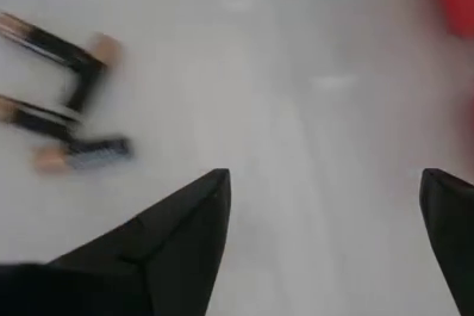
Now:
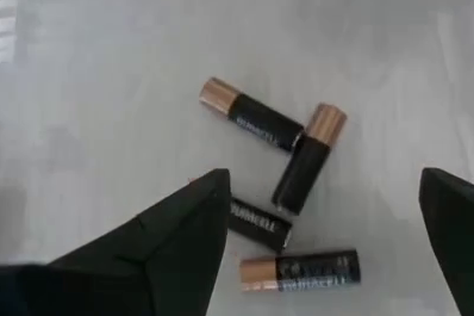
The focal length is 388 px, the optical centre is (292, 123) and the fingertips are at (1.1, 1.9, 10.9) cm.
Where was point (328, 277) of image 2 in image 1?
[102, 150]
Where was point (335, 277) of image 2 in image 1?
[108, 150]
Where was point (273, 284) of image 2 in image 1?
[60, 160]
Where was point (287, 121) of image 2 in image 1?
[69, 44]
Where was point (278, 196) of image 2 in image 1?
[65, 101]
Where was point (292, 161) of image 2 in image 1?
[78, 77]
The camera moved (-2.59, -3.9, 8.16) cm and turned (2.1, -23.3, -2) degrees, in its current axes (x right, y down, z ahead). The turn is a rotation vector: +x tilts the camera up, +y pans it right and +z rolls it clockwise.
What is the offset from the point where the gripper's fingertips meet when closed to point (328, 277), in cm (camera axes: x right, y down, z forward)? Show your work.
Match in image 1: (102, 150)
Lens distortion: small
Without the rotation = (102, 150) rotated by (-2.1, 23.3, 2) degrees = (272, 158)
Parallax in y = 158 - 277 = -119 px
Pixels from centre = 158 - 123 = 35 px
Depth = (focal length * move down - pixels from centre * move ahead) / parallax = (388 * (-3.9) - 35 * 8.16) / (-119) = (-1513.2 - 285.6) / (-119) = -1798.8 / (-119) = 15.1 cm
Right of the camera = (x - centre x) * depth / focal length = (328 - 292) * 15.1 / 388 = 1.4 cm
Down from the camera = (y - centre y) * depth / focal length = (277 - 123) * 15.1 / 388 = 6.0 cm
From the fingertips = (right, down, depth) - fingertips = (1.4, 6.0, 15.1) - (1.1, 1.9, 10.9) = (0.3, 4.1, 4.2) cm
If I closed now, would that point be between the fingertips? no
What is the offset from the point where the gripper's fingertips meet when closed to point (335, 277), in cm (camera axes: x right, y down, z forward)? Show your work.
Match in image 1: (108, 150)
Lens distortion: small
Without the rotation = (108, 150) rotated by (-2.1, 23.3, 2) degrees = (277, 158)
Parallax in y = 158 - 277 = -119 px
Pixels from centre = 158 - 123 = 35 px
Depth = (focal length * move down - pixels from centre * move ahead) / parallax = (388 * (-3.9) - 35 * 8.16) / (-119) = (-1513.2 - 285.6) / (-119) = -1798.8 / (-119) = 15.1 cm
Right of the camera = (x - centre x) * depth / focal length = (335 - 292) * 15.1 / 388 = 1.7 cm
Down from the camera = (y - centre y) * depth / focal length = (277 - 123) * 15.1 / 388 = 6.0 cm
From the fingertips = (right, down, depth) - fingertips = (1.7, 6.0, 15.1) - (1.1, 1.9, 10.9) = (0.6, 4.1, 4.2) cm
If I closed now, would that point be between the fingertips? no
